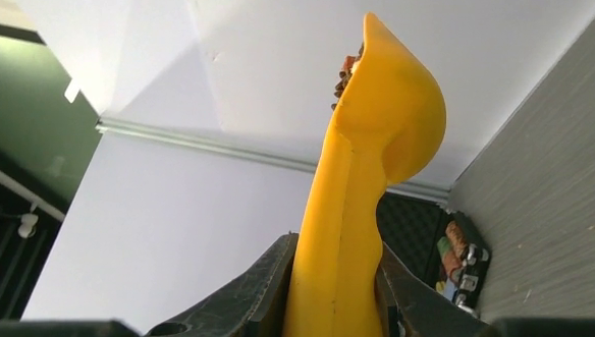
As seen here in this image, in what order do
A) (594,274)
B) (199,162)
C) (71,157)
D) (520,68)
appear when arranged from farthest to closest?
(71,157) → (199,162) → (520,68) → (594,274)

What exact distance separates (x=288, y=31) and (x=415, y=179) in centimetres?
54.7

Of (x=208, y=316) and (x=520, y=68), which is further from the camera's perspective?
(x=520, y=68)

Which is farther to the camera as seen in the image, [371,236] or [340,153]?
[340,153]

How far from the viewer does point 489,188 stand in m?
0.79

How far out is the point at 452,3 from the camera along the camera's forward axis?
610 mm

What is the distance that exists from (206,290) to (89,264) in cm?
28.2

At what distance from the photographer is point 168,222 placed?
110.8 cm

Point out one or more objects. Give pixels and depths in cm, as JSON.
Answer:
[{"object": "scoop", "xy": [354, 255], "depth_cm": 10.9}]

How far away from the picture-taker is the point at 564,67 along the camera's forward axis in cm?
59.3

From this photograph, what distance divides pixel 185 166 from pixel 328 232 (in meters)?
1.10

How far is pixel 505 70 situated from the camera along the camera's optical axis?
689mm

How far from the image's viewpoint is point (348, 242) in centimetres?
11.1

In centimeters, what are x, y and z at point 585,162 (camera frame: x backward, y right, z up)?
(-49.1, 34.1, 0.8)

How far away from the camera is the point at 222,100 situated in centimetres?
100.1

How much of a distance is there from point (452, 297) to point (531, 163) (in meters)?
0.29

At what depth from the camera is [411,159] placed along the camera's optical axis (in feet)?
0.53

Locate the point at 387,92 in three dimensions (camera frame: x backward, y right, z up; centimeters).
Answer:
(-15.7, 3.2, 2.7)
